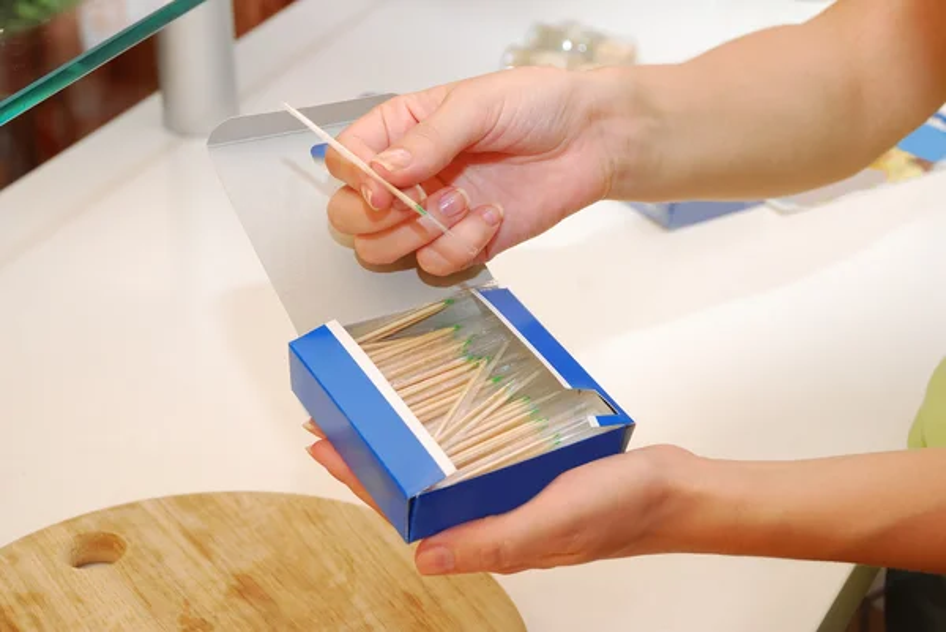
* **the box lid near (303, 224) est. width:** 76mm
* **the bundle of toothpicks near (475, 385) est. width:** 68mm
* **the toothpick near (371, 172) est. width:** 2mm
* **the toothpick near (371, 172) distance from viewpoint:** 485mm
